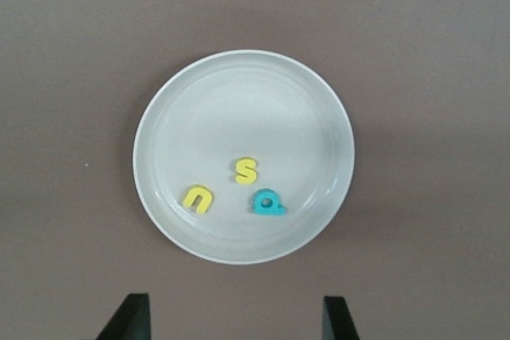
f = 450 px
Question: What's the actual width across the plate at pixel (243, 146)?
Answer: 0.197 m

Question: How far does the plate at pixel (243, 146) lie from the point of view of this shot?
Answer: 0.418 m

